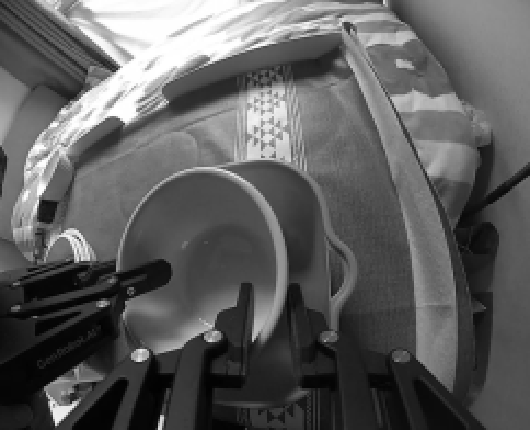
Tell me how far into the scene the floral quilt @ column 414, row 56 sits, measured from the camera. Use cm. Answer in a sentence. Along the camera's viewing axis, the floral quilt @ column 414, row 56 is 40 centimetres out.
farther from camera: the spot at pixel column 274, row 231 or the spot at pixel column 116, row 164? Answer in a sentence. Depth comparison of the spot at pixel column 274, row 231 and the spot at pixel column 116, row 164: the farther is the spot at pixel column 116, row 164.
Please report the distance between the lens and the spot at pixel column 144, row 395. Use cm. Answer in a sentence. Along the camera's viewing axis, the spot at pixel column 144, row 395 is 5 centimetres out.
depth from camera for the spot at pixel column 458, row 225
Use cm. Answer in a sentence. The distance from the camera to the spot at pixel column 458, row 225 is 45 centimetres.
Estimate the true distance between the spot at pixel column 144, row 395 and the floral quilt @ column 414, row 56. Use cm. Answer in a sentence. The actual distance between the spot at pixel column 144, row 395 and the floral quilt @ column 414, row 56 is close to 70 centimetres.
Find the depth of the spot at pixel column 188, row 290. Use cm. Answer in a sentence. The z-distance from the camera to the spot at pixel column 188, row 290 is 16 centimetres.
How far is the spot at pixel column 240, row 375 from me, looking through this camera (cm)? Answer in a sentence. The camera sees the spot at pixel column 240, row 375 at a depth of 6 centimetres.
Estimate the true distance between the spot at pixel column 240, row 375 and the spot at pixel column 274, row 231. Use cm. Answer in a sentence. distance from the spot at pixel column 240, row 375 to the spot at pixel column 274, row 231 is roughly 6 centimetres
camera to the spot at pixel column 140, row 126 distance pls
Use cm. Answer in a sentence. The distance from the camera to the spot at pixel column 140, row 126 is 32 centimetres.
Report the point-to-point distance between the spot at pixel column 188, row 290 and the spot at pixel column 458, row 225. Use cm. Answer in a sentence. The estimated distance from the spot at pixel column 458, row 225 to the spot at pixel column 188, row 290 is 61 centimetres.
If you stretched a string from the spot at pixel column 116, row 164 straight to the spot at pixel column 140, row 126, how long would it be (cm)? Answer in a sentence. The distance separating the spot at pixel column 116, row 164 and the spot at pixel column 140, row 126 is roughly 7 centimetres.
